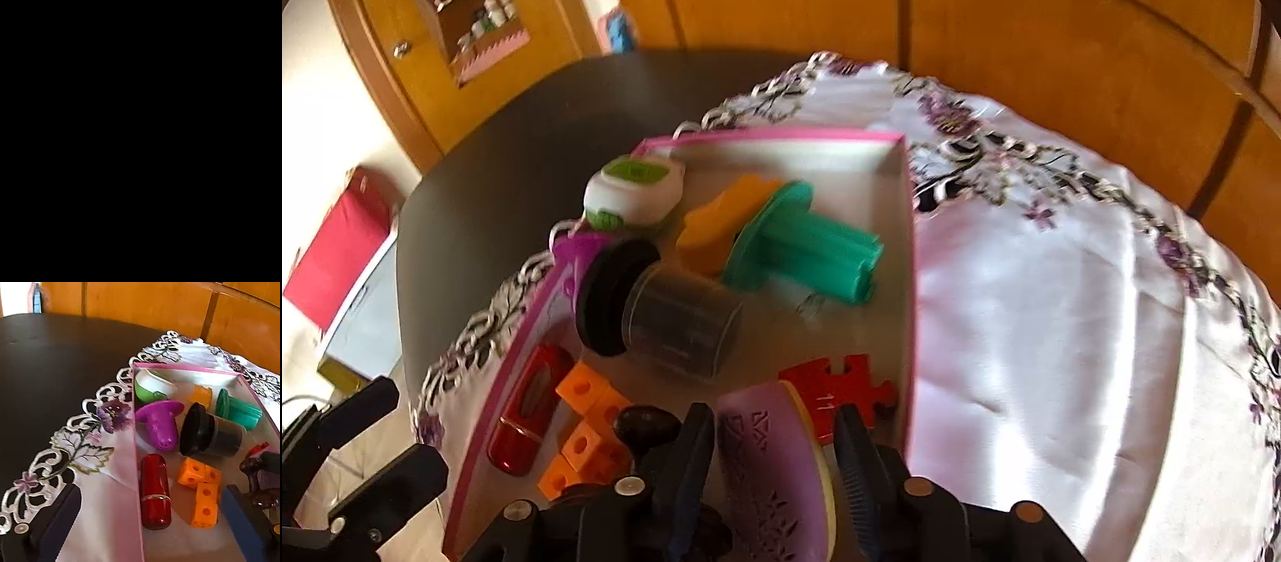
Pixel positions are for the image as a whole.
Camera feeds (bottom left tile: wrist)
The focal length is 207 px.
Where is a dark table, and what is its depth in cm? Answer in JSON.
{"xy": [10, 372], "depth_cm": 31.5}
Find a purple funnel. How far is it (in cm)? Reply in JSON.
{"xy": [159, 421], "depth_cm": 21.7}
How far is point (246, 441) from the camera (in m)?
0.258
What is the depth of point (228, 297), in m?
0.411
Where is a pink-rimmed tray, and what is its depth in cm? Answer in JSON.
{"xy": [138, 510], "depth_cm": 15.3}
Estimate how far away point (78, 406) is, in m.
0.271
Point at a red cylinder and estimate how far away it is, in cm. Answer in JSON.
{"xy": [155, 491], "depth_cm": 17.0}
